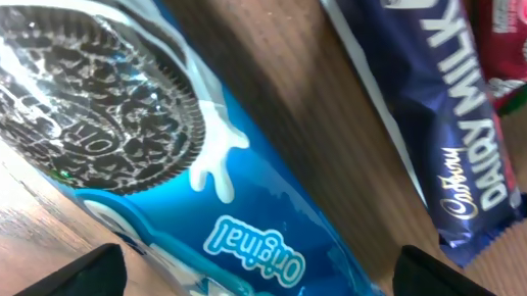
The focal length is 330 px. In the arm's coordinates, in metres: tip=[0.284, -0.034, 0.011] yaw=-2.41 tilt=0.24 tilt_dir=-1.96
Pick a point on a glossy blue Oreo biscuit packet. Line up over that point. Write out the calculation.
Glossy blue Oreo biscuit packet: at (233, 215)
Where the gripper would land: (253, 262)
Offset right in the picture ~ -0.008 m
Offset up in the picture ~ 0.024 m
Picture right, in the arm's axes = (cos(yaw), sin(yaw)) = (cos(-2.41), sin(-2.41)) = (-0.744, -0.668)
Picture up, in the arm's axes = (-sin(yaw), cos(yaw)) = (0.668, -0.744)
Move = offset right * picture right + offset up * picture up = -0.008 * (-0.744, -0.668) + 0.024 * (0.668, -0.744) = (0.022, -0.013) m
Goal = tip + move = (0.284, -0.034) + (0.022, -0.013) = (0.306, -0.047) m
Distance to move = sqrt(0.022**2 + (-0.013)**2) = 0.026 m
Lined up to begin with (within 0.02 m)? 0.026 >= 0.02, so no
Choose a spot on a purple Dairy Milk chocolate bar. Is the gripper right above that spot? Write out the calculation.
Purple Dairy Milk chocolate bar: at (448, 114)
Where the gripper would land: (253, 262)
Offset right in the picture ~ 0.054 m
Offset up in the picture ~ 0.041 m
Picture right, in the arm's axes = (cos(yaw), sin(yaw)) = (cos(-2.41), sin(-2.41)) = (-0.744, -0.668)
Picture up, in the arm's axes = (-sin(yaw), cos(yaw)) = (0.668, -0.744)
Move = offset right * picture right + offset up * picture up = 0.054 * (-0.744, -0.668) + 0.041 * (0.668, -0.744) = (-0.013, -0.067) m
Goal = tip + move = (0.284, -0.034) + (-0.013, -0.067) = (0.271, -0.101) m
Distance to move = sqrt((-0.013)**2 + (-0.067)**2) = 0.068 m
Lined up (within 0.02 m)? 0.068 >= 0.02, so no
